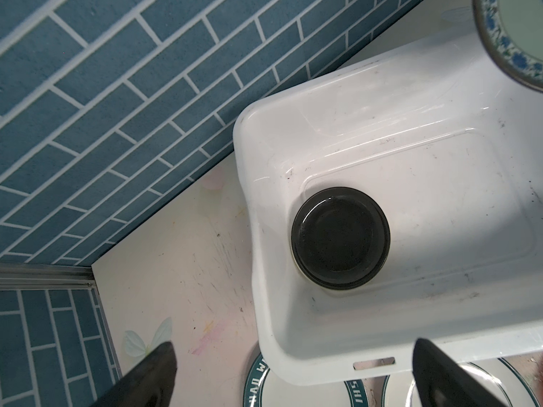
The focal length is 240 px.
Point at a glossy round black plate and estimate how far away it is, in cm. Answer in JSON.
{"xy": [341, 235], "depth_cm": 38.4}
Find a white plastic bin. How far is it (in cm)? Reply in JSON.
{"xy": [504, 174], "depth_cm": 36.4}
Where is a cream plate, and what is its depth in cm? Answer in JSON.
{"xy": [494, 374], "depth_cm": 30.9}
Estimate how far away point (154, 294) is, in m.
0.459
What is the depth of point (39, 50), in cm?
24.6
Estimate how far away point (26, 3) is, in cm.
21.9
